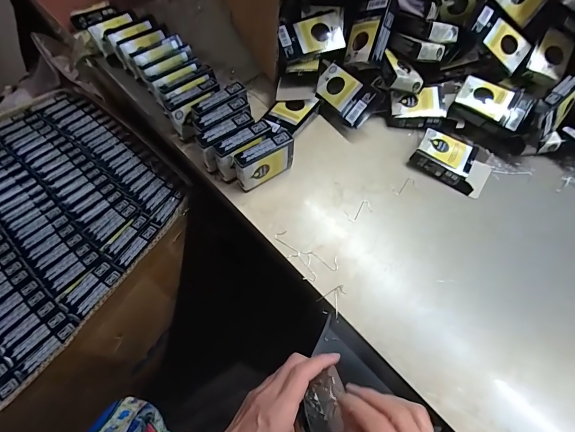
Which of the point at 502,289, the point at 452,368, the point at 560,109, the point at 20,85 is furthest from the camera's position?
the point at 20,85

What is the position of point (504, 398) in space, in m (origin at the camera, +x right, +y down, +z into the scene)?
(0.216, 0.181, 0.334)

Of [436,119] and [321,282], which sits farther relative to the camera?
[436,119]

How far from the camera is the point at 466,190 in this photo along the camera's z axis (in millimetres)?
433

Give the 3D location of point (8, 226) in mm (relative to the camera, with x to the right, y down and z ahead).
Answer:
(-383, 14, 463)

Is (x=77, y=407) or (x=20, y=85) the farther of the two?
(x=20, y=85)

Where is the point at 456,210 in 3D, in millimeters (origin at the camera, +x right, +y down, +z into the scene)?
(215, -7, 426)

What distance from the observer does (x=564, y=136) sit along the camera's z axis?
457mm

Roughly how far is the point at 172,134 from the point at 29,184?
24.2 cm

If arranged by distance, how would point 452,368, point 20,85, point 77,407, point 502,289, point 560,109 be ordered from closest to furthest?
point 452,368 < point 502,289 < point 560,109 < point 77,407 < point 20,85

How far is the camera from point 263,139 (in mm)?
393

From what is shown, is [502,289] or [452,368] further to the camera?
[502,289]

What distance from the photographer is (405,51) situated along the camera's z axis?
44.9 cm

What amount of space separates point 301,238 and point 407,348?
0.162 m

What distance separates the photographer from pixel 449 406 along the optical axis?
0.327 m

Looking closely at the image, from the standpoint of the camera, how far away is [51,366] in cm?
37.2

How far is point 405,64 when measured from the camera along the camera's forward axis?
0.464m

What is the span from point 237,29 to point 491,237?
18.91 inches

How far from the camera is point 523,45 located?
0.457 meters

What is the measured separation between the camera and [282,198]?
0.424m

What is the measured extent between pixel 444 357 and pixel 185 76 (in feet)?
1.460

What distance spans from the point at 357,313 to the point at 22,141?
57.1 cm

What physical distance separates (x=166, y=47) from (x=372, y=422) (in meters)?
0.493
